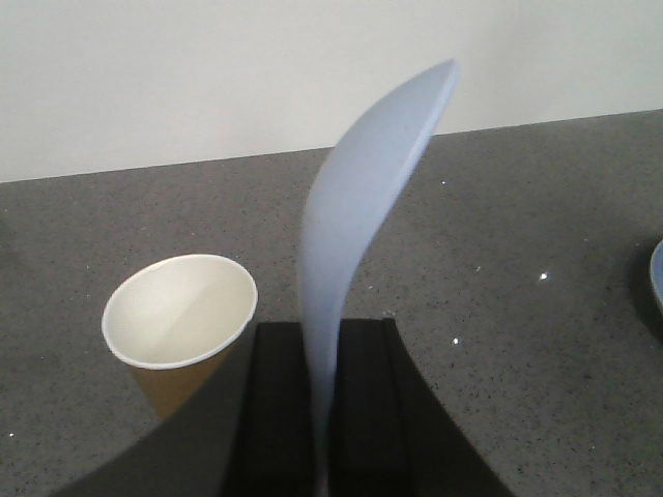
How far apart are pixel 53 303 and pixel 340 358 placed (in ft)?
1.554

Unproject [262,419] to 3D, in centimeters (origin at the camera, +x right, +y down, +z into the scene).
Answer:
(-0.9, 3.1, 8.3)

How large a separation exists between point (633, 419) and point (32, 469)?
425mm

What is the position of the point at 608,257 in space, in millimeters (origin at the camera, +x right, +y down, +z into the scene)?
(281, 28, 504)

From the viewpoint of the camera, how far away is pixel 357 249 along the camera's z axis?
0.292 feet

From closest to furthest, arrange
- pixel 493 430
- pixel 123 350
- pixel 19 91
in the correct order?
pixel 123 350, pixel 493 430, pixel 19 91

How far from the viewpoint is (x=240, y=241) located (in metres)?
0.551

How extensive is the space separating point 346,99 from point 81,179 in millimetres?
359

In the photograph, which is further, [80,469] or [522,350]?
[522,350]

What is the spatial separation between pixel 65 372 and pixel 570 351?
0.412 meters

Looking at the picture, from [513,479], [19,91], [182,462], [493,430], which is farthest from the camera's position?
[19,91]

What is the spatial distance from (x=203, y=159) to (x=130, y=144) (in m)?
0.094

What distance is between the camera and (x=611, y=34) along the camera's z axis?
667 millimetres

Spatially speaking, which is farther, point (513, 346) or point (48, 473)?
point (513, 346)

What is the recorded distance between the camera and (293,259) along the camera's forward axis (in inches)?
20.68

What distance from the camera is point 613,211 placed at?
561 millimetres

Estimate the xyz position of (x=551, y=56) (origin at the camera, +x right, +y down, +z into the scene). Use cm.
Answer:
(30.2, -22.4, 67.4)

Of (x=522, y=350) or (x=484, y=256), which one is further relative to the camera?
(x=484, y=256)

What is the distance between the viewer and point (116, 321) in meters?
0.305

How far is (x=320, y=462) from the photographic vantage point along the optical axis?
8.8 cm

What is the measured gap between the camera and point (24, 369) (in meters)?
0.432

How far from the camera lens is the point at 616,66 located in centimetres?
69.6

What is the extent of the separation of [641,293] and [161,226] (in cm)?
48.5
